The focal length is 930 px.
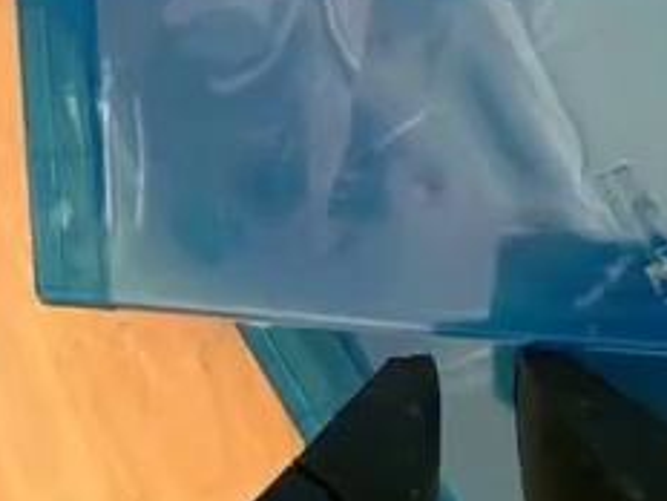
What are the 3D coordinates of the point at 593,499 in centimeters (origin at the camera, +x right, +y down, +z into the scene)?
(2.2, 2.1, 7.7)

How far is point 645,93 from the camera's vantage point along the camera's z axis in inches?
4.01

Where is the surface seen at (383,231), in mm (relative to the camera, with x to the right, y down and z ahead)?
(7, -2, 119)

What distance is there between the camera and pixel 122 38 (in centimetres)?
13.5

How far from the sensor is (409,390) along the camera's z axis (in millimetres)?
93

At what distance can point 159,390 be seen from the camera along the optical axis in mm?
168

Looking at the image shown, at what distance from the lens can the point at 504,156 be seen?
0.110 metres

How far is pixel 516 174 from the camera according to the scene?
110mm

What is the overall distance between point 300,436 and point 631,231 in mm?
70

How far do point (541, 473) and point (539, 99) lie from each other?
0.043 metres

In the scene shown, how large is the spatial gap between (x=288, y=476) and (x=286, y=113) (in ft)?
0.201

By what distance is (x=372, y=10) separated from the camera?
0.117 metres

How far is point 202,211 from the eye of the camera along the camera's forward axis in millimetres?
132

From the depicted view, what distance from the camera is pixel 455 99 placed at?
0.112 m

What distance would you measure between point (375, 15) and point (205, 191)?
0.113ft

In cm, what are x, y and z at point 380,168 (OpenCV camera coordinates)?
(0.6, -1.0, 11.8)
